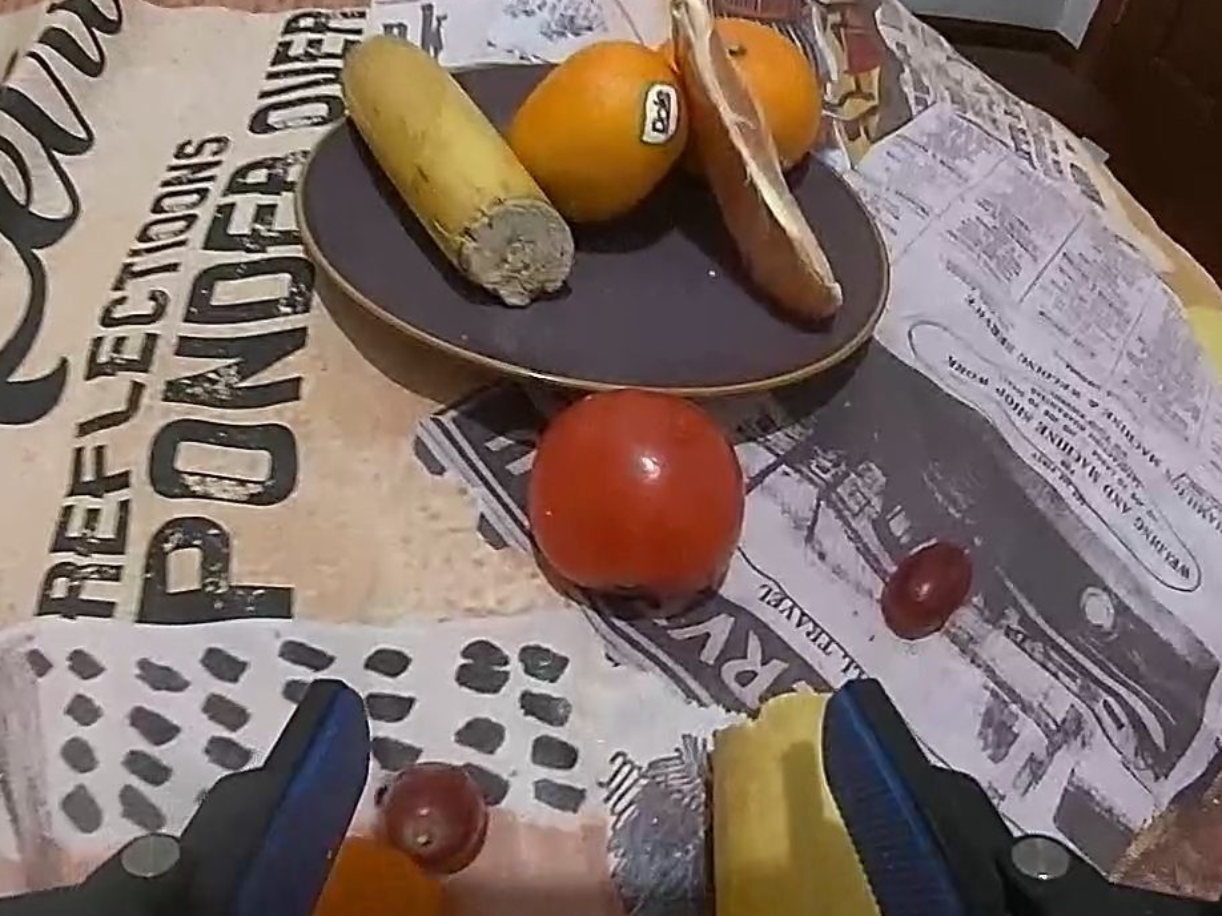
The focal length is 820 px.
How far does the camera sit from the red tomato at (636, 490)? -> 17 centimeters
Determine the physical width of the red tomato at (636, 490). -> 5 centimeters
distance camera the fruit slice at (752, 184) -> 22 centimeters
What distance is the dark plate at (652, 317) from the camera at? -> 24 centimeters
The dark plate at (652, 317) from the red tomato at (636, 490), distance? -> 9 centimeters
